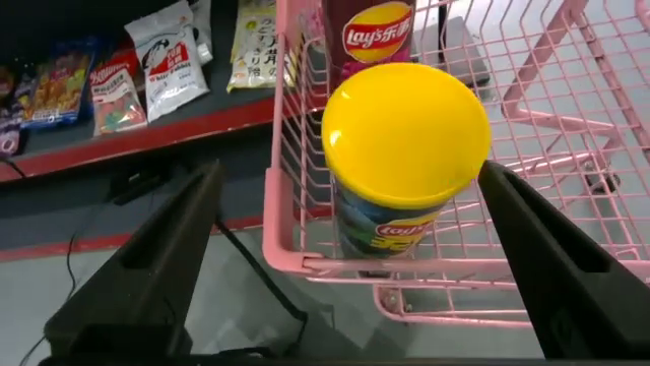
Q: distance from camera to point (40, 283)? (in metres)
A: It's 1.163 metres away.
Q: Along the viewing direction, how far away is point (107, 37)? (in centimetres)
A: 75.7 centimetres or so.
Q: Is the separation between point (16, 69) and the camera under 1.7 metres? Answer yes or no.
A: yes
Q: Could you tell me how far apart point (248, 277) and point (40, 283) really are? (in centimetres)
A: Roughly 80.9 centimetres.
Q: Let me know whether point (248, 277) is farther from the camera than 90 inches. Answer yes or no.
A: no
